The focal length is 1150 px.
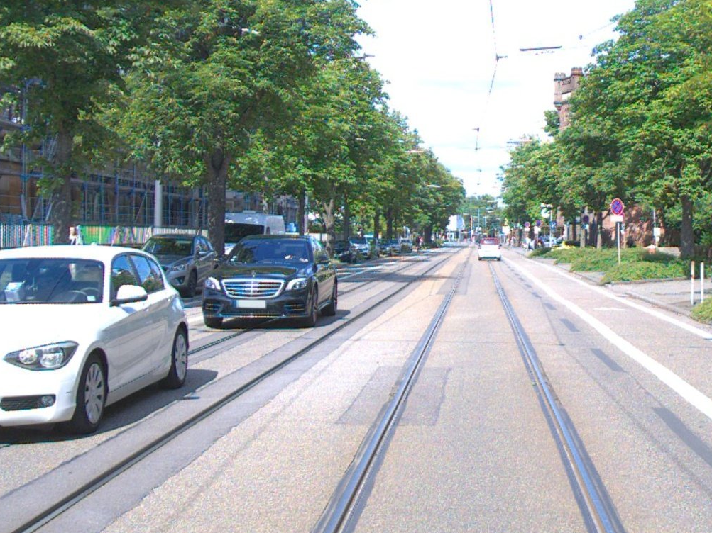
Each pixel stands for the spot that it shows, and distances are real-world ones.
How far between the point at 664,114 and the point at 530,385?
1248 inches

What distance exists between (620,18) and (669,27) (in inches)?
180

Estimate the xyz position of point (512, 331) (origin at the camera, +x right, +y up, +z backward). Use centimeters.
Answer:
(262, -104, -1909)

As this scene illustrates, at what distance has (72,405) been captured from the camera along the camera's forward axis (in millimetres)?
8895

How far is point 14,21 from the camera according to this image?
2265 centimetres

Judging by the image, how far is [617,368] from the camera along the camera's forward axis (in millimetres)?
13363

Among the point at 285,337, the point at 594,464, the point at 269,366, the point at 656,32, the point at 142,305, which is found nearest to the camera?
the point at 594,464

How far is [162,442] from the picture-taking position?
8.76m

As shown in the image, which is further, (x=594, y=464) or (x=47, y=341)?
(x=47, y=341)

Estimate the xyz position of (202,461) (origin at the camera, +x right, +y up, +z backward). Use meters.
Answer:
(-1.02, -1.25, -7.90)

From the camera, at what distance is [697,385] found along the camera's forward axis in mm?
12165

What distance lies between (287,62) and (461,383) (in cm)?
2513

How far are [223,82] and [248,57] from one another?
3.66 meters

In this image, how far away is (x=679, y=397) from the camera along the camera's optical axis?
11103 mm

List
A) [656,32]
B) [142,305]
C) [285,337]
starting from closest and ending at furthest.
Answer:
[142,305] → [285,337] → [656,32]

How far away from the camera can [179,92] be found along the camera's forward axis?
33965 millimetres

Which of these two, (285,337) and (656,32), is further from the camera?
(656,32)

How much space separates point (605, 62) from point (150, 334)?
3621 cm

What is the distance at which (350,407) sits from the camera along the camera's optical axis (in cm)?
1045

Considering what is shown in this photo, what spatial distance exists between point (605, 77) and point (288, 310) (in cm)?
2708

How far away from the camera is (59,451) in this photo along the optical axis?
855cm

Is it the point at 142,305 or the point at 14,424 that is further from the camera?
the point at 142,305

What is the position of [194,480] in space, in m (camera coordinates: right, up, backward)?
(-0.99, -1.27, -7.33)
